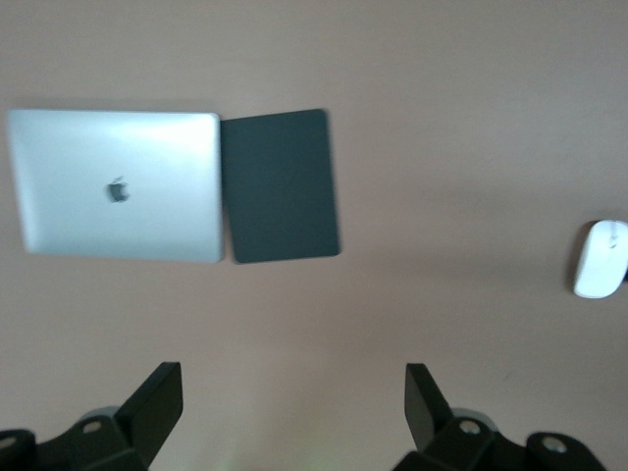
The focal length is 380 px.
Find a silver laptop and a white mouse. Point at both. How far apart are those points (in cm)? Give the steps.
Silver laptop: pixel (114, 183), depth ≈ 54.5 cm
White mouse: pixel (602, 265), depth ≈ 52.1 cm
Gap in the image plane ≈ 69.7 cm
Depth gap = 54.5 - 52.1 = 2.4 cm
Distance = √(gap in the image plane² + depth gap²) = √(69.7² + 2.4²) = 69.7 cm
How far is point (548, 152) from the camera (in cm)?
51.1
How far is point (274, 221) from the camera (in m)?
0.549
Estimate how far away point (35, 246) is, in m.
0.575
